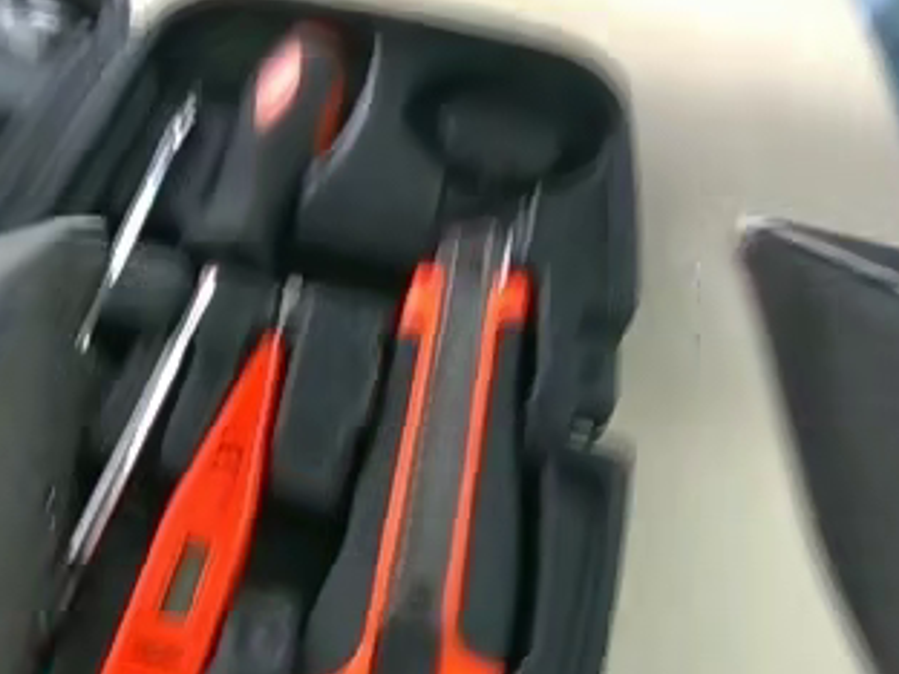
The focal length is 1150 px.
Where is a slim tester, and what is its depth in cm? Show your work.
Position in the image: (174, 600)
Opposite edges: (142, 569), (232, 600)
Size in pixels = sqrt((232 - 142)^2 + (600 - 569)^2) = 95 px
True size ≈ 1.8 cm
Distance = focal length * true size / size in pixels = 1150 * 1.8 / 95 = 21.8 cm
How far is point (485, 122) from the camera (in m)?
0.322
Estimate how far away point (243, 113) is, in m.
0.307
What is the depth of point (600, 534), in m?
0.219
